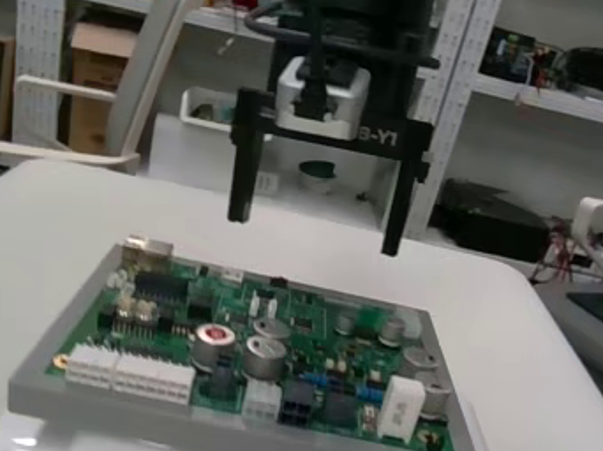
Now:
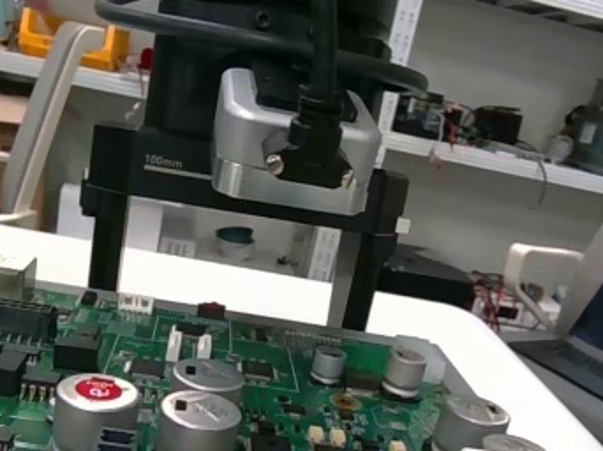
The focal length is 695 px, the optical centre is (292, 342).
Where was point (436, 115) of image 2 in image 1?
[525, 58]
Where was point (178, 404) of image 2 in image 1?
[255, 343]
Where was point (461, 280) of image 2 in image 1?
[535, 226]
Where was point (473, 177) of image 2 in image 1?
[560, 121]
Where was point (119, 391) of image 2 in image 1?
[225, 335]
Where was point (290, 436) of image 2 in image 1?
[314, 363]
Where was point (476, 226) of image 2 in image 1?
[559, 171]
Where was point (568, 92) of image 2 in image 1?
out of view
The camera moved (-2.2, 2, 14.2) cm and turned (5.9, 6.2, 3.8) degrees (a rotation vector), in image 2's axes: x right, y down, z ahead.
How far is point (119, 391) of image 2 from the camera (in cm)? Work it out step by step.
In image 1: (225, 335)
Lens distortion: small
Corrected for the turn = (225, 335) rotated by (-5.9, -6.2, -3.8) degrees = (150, 414)
Disparity in x = 150 - 119 = 31 px
Pixels from centre = 150 - 292 = -142 px
Depth = (focal length × move right - pixels from centre × move ahead) / disparity = (695 × (-2.2) - (-142) × 14.2) / 31 = (-1529 - (-2016.4)) / 31 = 487.4 / 31 = 15.7 cm
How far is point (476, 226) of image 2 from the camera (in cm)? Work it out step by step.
In image 1: (559, 171)
Lens distortion: small
Corrected for the turn = (559, 171) rotated by (-5.9, -6.2, -3.8) degrees = (463, 236)
Disparity in x = 463 - 476 = -13 px
Pixels from centre = 463 - 292 = 171 px
Depth = (focal length × move right - pixels from centre × move ahead) / disparity = (695 × (-2.2) - 171 × 14.2) / (-13) = (-1529 - 2428.2) / (-13) = -3957.2 / (-13) = 304.4 cm
